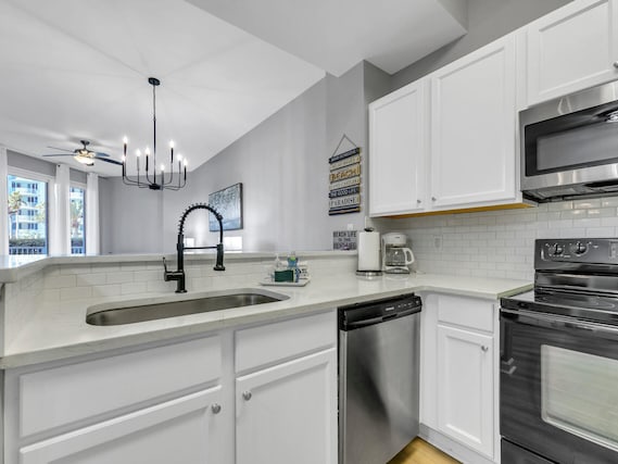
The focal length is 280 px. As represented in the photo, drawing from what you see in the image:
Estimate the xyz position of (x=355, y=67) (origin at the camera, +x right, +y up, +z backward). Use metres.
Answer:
(0.37, 1.33, -2.32)

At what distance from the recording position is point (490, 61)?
160cm

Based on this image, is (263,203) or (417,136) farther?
(263,203)

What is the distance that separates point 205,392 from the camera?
0.84 metres

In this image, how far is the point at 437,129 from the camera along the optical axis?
1819mm

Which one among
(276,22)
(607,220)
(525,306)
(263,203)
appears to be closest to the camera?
(525,306)

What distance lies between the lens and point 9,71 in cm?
251

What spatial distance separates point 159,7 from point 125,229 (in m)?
6.09

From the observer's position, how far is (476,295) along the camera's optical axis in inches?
53.1

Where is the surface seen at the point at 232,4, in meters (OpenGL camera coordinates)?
(-0.46, 1.35, -1.67)

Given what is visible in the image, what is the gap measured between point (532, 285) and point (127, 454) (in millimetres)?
1904

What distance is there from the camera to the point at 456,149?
5.70ft

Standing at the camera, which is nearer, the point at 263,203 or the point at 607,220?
the point at 607,220

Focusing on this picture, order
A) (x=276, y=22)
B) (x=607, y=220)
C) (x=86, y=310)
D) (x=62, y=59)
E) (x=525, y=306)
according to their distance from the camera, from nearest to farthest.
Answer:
(x=86, y=310) < (x=525, y=306) < (x=607, y=220) < (x=276, y=22) < (x=62, y=59)

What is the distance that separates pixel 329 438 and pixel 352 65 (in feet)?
8.17

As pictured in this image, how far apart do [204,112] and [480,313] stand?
3536 millimetres

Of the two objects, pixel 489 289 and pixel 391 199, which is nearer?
pixel 489 289

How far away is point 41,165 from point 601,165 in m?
7.34

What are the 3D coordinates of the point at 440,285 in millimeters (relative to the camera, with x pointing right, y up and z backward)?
(688, -281, -1538)

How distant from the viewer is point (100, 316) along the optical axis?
105 centimetres

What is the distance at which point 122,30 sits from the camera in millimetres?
2081

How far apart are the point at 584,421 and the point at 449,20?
2.20m

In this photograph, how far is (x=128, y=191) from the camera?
6657 millimetres
